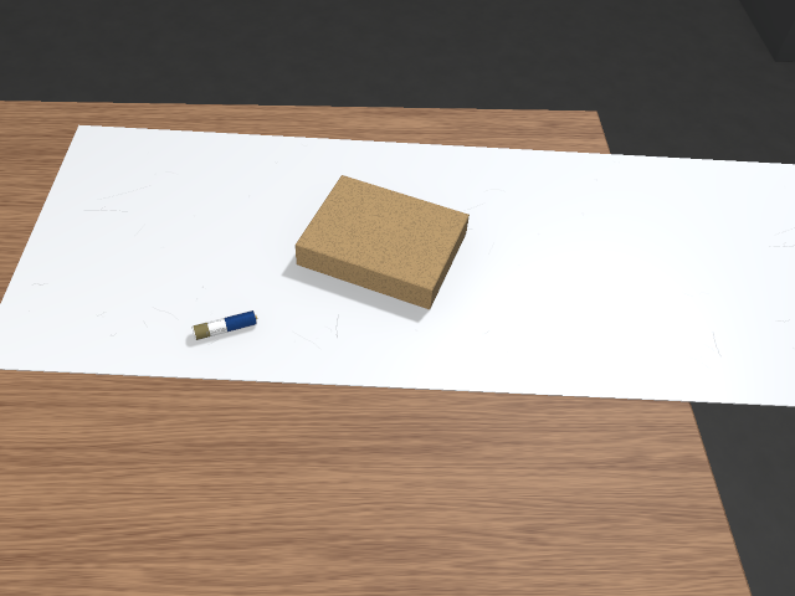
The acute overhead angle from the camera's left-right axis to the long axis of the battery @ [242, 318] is 21 deg.
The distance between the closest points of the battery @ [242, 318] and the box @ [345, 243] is 5.7 centimetres.
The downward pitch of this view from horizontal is 51 deg.
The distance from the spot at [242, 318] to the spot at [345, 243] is 9.5 centimetres.
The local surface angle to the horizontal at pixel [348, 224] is 0 deg.
